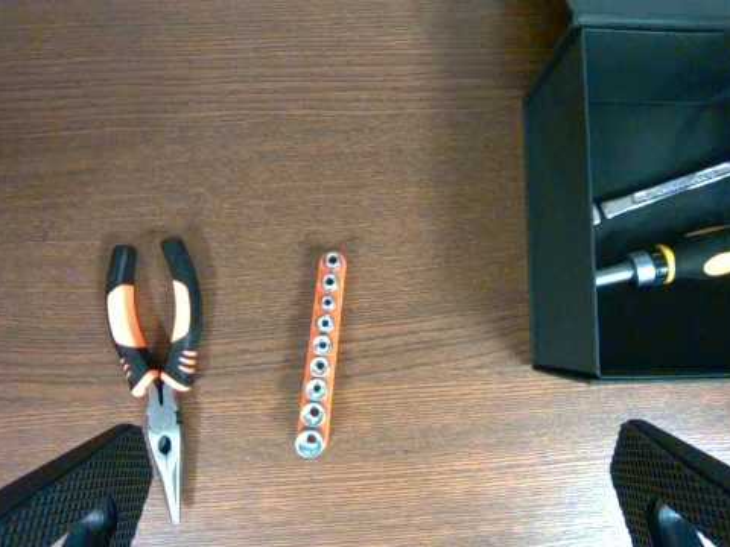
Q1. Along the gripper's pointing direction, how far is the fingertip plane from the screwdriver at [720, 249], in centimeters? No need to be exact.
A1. 20 centimeters.

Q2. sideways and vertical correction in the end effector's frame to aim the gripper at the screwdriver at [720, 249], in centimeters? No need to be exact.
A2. Right 20 centimeters, down 4 centimeters.

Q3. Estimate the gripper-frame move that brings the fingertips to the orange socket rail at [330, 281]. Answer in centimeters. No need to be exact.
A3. Left 3 centimeters, down 6 centimeters, forward 20 centimeters.

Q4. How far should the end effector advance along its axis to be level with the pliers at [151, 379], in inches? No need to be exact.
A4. 6 inches.

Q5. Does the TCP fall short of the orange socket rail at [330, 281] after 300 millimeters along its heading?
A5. Nope.

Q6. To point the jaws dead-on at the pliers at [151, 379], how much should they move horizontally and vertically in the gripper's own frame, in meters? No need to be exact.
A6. Left 0.13 meters, down 0.11 meters.

